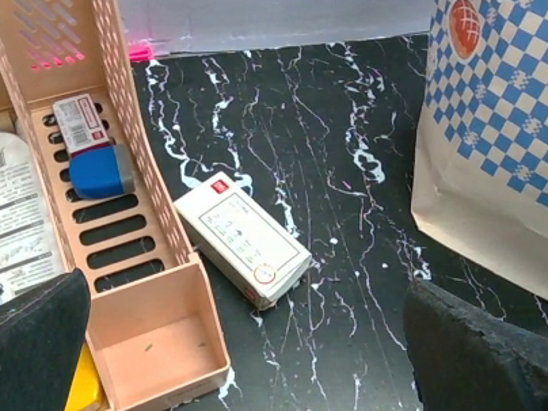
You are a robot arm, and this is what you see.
The camera is separated from the point at (288,178) by 50.7 centimeters.
The 3D distance between the salmon lattice file organiser at (158,349) and the small white box at (242,238) comes to 10.7 centimeters.
Of the small white box at (242,238) and the point at (240,171), the one sitting further away is the point at (240,171).
The camera sees the point at (320,214) at a depth of 48.9 centimeters.
The salmon lattice file organiser at (158,349) lies at roughly 39.8 centimeters from the camera.
From the viewpoint of this photo, the point at (164,330) is 40.6 centimeters away.
The z-distance from the camera to the point at (472,185) is 43.8 centimeters.
